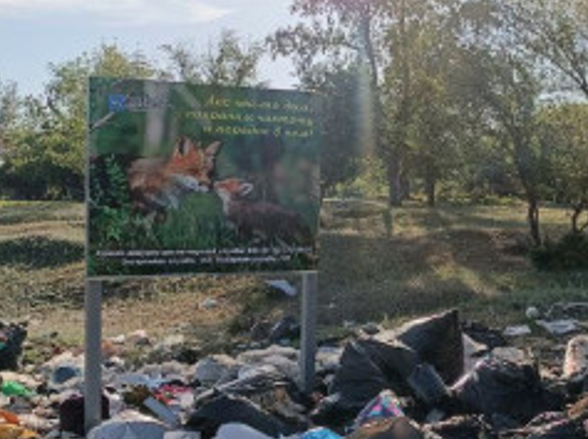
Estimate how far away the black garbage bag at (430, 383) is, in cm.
577.7
